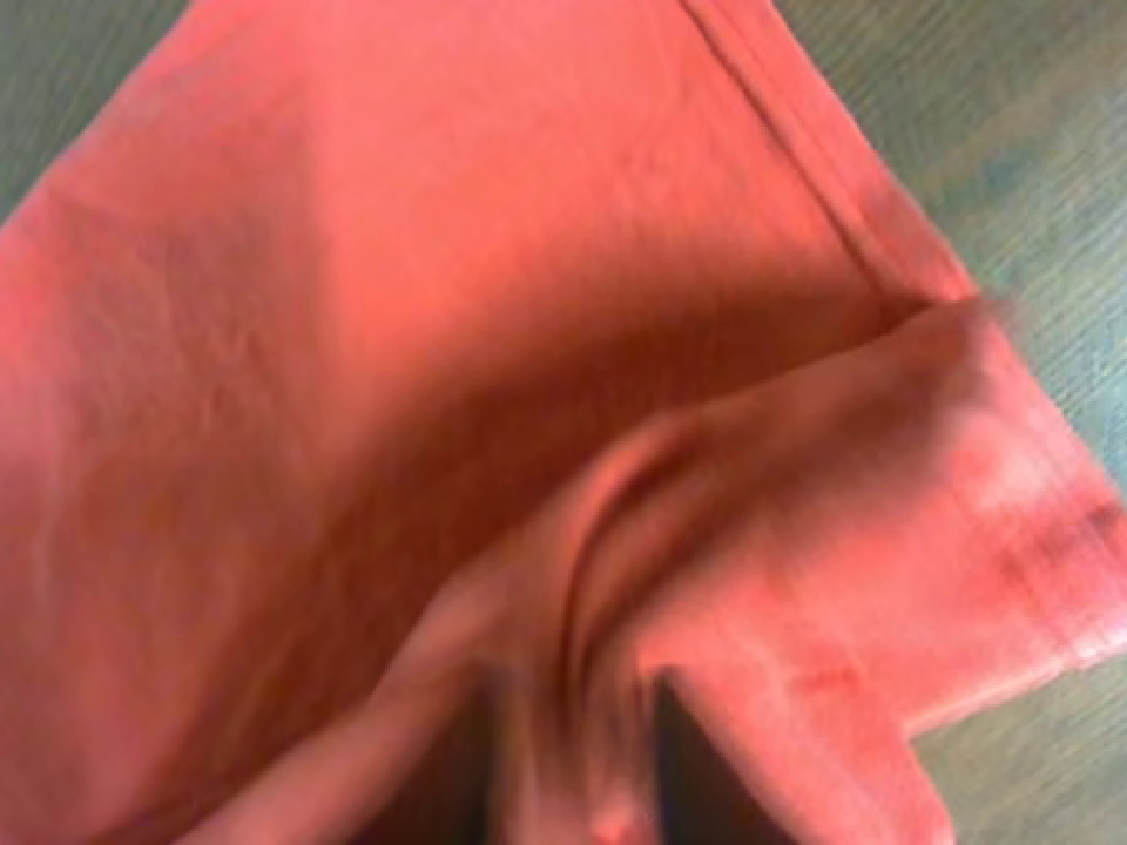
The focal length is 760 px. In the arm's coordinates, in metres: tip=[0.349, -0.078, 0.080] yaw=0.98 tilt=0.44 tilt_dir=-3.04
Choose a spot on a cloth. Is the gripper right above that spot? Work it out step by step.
Cloth: pixel (461, 367)
Going straight down, the gripper lands at: (679, 533)
Offset right in the picture ≈ -0.054 m
Offset up in the picture ≈ 0.038 m
Picture right, in the arm's axes = (cos(yaw), sin(yaw)) = (cos(0.98), sin(0.98)) = (0.557, 0.830)
Picture up, in the arm's axes = (-sin(yaw), cos(yaw)) = (-0.830, 0.557)
Move = offset right × picture right + offset up × picture up = -0.054 × (0.557, 0.830) + 0.038 × (-0.830, 0.557) = (-0.062, -0.024) m
Target = tip + move = (0.349, -0.078) + (-0.062, -0.024) = (0.287, -0.102) m
Length of the move = √((-0.062)² + (-0.024)²) = 0.066 m
Lined up (within 0.02 m)? 0.066 ≥ 0.02, so no
